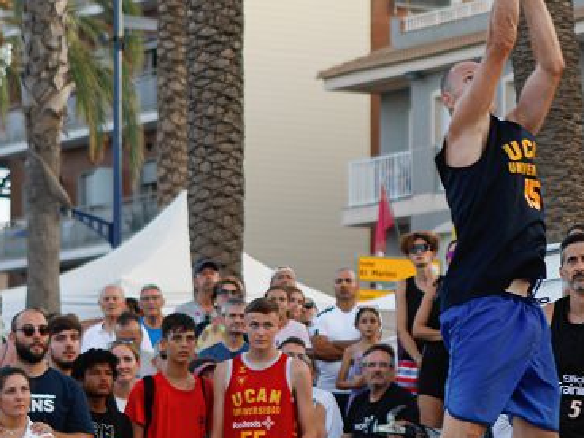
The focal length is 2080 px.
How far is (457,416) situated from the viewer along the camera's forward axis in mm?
8375

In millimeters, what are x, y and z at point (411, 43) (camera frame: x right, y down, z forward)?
(2785, -4085, 48549)

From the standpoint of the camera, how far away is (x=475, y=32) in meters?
44.7

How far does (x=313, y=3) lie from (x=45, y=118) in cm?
3141

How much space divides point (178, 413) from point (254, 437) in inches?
20.8

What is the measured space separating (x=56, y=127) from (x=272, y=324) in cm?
1078

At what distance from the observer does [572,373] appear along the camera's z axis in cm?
1108

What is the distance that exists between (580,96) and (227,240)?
3759 millimetres

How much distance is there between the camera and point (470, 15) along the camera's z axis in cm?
4649

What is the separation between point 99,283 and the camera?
26459mm

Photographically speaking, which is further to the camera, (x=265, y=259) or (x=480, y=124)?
(x=265, y=259)

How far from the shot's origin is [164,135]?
29855 mm

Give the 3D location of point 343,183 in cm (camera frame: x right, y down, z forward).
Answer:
(133, -92, 5403)

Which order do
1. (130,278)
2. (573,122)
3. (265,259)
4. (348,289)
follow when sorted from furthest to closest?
(265,259) > (130,278) > (573,122) > (348,289)

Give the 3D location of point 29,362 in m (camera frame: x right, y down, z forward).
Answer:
(-1.62, 0.89, 13.16)

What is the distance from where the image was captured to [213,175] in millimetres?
20871

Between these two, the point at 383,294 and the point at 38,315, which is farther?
the point at 383,294

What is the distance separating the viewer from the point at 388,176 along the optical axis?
155ft

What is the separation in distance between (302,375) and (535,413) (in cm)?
481

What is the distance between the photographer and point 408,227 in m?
45.7

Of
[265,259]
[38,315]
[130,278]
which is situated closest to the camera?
[38,315]

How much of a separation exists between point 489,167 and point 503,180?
8 centimetres
